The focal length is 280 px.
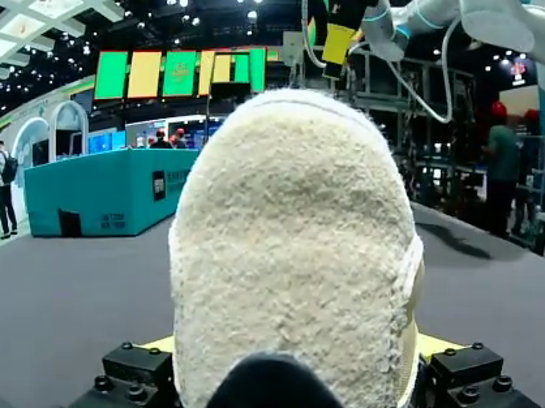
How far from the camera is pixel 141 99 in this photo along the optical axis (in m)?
4.55

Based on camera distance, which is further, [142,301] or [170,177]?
[170,177]

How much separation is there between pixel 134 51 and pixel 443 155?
552.8 centimetres

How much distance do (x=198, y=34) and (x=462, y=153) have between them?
511.4 cm

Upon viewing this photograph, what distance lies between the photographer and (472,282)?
213mm

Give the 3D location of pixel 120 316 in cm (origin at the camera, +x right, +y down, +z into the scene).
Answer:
(-12.6, 8.5, 18.5)

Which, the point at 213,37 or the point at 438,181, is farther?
the point at 213,37

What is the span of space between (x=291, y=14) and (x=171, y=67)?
8.545 ft

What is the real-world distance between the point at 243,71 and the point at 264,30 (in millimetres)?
3344

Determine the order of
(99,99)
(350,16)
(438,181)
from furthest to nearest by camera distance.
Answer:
1. (99,99)
2. (438,181)
3. (350,16)

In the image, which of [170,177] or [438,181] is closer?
[170,177]

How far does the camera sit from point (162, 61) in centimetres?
448.7

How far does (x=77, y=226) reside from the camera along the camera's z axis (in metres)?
0.41

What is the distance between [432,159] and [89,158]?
2.78 metres

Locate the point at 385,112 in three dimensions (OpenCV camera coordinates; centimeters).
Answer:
(101.6, -87.7, 232.5)

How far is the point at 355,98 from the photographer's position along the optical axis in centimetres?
217.2

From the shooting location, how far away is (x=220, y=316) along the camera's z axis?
1.71 inches

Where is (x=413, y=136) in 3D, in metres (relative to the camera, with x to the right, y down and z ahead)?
(1.350, -0.698, 2.391)

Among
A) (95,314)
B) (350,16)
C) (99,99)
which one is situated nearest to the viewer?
(95,314)

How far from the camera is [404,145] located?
7.731 feet

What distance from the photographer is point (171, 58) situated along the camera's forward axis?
4443mm

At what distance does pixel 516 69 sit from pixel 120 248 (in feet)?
13.06

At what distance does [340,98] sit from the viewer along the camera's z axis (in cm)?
216.8
